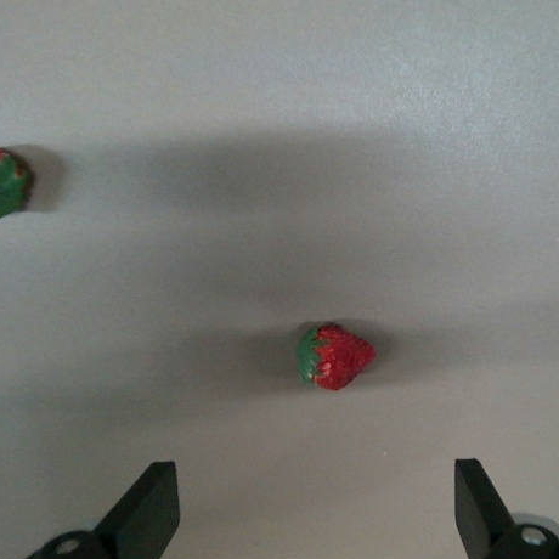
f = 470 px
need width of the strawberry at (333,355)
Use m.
0.033
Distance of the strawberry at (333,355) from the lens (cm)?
22.6
